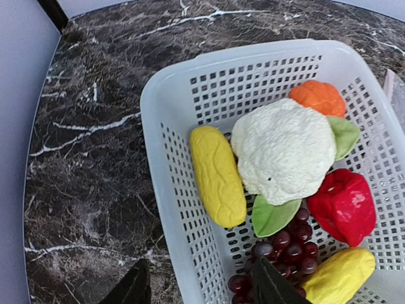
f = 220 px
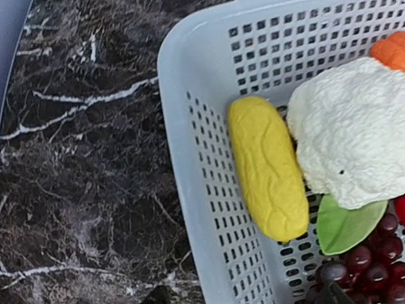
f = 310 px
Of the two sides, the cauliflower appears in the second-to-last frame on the right.
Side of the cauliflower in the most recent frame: right.
